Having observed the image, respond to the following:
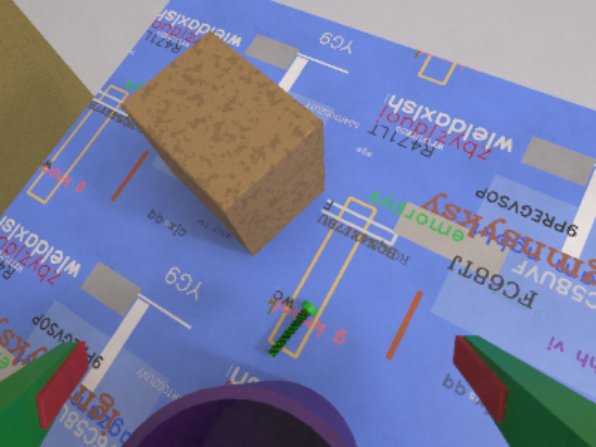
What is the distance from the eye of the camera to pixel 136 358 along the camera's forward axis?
0.627ft

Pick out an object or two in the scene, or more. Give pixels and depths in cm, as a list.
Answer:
- bolt (292, 327): 18.6 cm
- box (233, 139): 15.3 cm

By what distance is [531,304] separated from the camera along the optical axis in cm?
18.9

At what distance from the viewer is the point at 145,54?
25.1 centimetres

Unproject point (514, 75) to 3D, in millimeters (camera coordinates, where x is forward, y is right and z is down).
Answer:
(1074, 525, -362)

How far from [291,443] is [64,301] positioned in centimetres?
12.7

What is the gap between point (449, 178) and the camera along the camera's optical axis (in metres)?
0.21

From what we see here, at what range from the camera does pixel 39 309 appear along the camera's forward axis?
0.663 ft

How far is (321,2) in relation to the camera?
3.936 ft

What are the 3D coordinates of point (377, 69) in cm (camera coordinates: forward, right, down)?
(23.4, 4.3, -8.4)

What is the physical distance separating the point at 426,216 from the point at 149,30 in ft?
0.66

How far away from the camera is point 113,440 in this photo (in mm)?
180

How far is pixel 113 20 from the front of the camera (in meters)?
1.24
